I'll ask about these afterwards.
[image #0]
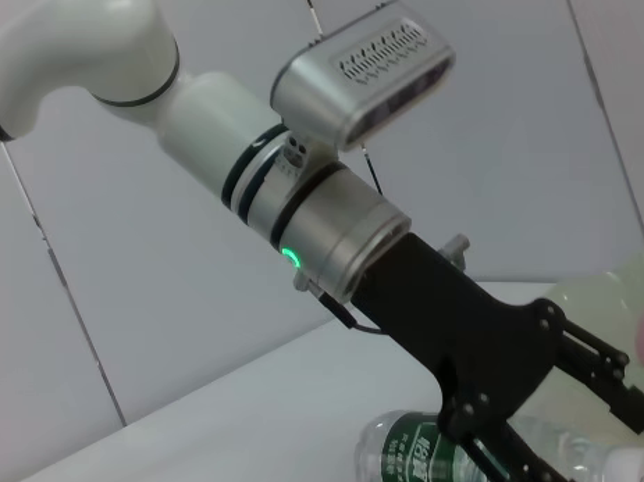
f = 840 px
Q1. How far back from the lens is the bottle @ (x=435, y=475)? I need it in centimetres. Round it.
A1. The bottle @ (x=435, y=475) is at a depth of 46 centimeters.

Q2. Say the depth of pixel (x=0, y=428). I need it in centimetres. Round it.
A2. Pixel (x=0, y=428) lies at roughly 90 centimeters from the camera.

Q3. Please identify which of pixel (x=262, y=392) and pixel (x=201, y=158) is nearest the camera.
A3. Of pixel (x=262, y=392) and pixel (x=201, y=158), the one in front from the camera's view is pixel (x=201, y=158).

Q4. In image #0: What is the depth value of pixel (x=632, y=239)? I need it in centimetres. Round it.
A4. Relative to the camera, pixel (x=632, y=239) sits at a depth of 77 centimeters.

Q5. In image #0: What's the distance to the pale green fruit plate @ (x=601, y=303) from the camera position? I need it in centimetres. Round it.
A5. The photo places the pale green fruit plate @ (x=601, y=303) at a depth of 63 centimeters.

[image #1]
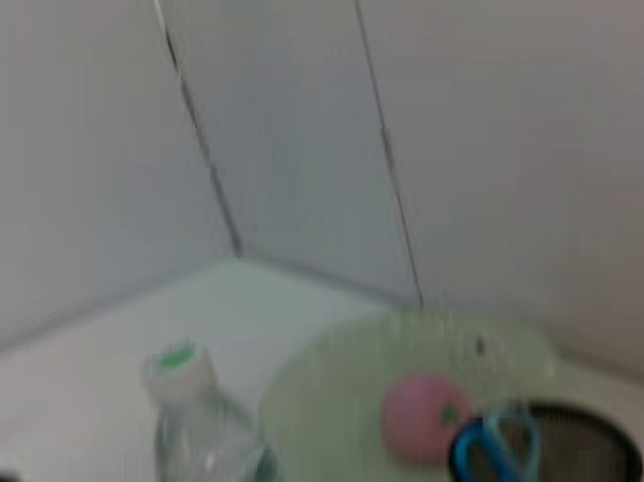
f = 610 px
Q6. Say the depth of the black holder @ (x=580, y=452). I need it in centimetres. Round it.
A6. The black holder @ (x=580, y=452) lies at roughly 31 centimeters from the camera.

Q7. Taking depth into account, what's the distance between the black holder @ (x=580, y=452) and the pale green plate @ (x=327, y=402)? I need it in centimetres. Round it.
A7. The pale green plate @ (x=327, y=402) lies at a distance from the black holder @ (x=580, y=452) of about 23 centimeters.

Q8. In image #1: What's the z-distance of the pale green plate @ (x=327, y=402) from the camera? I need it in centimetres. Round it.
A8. The pale green plate @ (x=327, y=402) is at a depth of 50 centimeters.

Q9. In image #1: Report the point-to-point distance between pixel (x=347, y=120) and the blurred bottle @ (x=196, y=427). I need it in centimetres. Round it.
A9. distance from pixel (x=347, y=120) to the blurred bottle @ (x=196, y=427) is roughly 40 centimeters

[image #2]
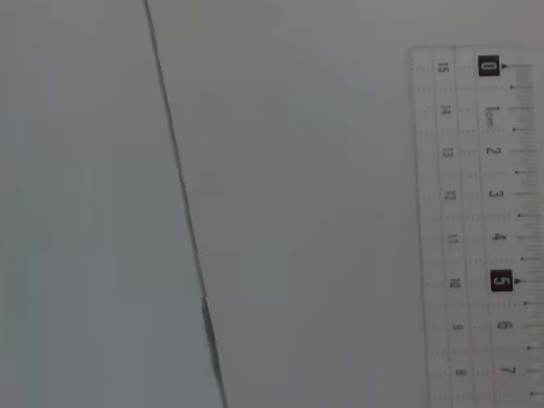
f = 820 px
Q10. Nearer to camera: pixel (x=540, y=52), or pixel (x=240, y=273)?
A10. Between pixel (x=540, y=52) and pixel (x=240, y=273), the one closer to the camera is pixel (x=540, y=52).

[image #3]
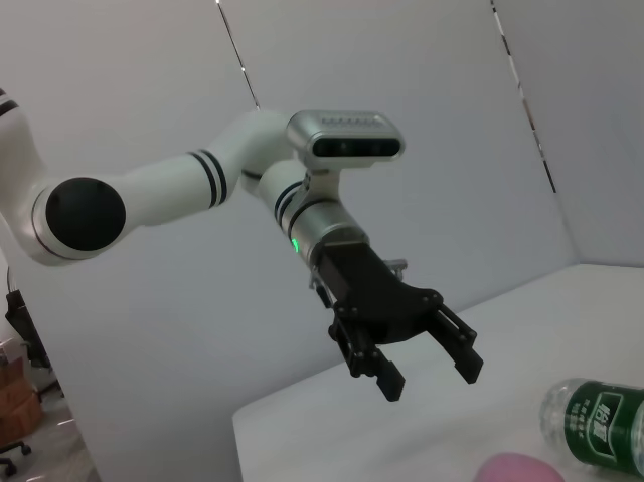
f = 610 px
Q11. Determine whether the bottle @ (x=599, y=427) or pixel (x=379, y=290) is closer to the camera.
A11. Of the two, the bottle @ (x=599, y=427) and pixel (x=379, y=290), the one nearest the camera is the bottle @ (x=599, y=427).

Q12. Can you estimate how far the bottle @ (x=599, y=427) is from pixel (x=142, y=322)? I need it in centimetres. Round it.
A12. In the real scene, pixel (x=142, y=322) and the bottle @ (x=599, y=427) are separated by 66 centimeters, point to point.

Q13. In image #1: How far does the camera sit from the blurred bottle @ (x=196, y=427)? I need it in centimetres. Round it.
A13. The camera sees the blurred bottle @ (x=196, y=427) at a depth of 29 centimeters.

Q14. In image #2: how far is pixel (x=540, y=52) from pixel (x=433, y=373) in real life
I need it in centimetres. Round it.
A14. Pixel (x=540, y=52) lies at a distance from pixel (x=433, y=373) of about 16 centimeters.

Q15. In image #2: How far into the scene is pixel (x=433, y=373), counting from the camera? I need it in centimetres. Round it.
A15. Pixel (x=433, y=373) is at a depth of 41 centimeters.

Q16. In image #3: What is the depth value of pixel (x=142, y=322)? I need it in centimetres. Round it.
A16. In camera coordinates, pixel (x=142, y=322) has a depth of 89 centimeters.

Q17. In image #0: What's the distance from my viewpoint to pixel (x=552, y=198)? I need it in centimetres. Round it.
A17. Pixel (x=552, y=198) is at a depth of 83 centimeters.

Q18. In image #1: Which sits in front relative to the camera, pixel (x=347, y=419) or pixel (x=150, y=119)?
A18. Checking pixel (x=347, y=419) against pixel (x=150, y=119), the one with less depth is pixel (x=347, y=419).

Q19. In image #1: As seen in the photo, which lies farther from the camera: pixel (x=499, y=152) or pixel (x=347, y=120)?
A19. Comparing how far pixel (x=499, y=152) and pixel (x=347, y=120) are from the camera, the farther is pixel (x=347, y=120).

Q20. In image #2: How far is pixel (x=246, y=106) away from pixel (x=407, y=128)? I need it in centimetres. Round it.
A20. Taking depth into account, pixel (x=246, y=106) and pixel (x=407, y=128) are 11 centimeters apart.

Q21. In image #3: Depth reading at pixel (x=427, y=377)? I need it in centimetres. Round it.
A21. Pixel (x=427, y=377) is at a depth of 75 centimeters.

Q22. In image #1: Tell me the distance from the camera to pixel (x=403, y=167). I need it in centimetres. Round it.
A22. Measured from the camera, pixel (x=403, y=167) is 58 centimeters away.

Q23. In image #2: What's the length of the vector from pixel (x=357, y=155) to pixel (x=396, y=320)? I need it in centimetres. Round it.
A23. Measured in 3D, the distance from pixel (x=357, y=155) to pixel (x=396, y=320) is 9 centimeters.

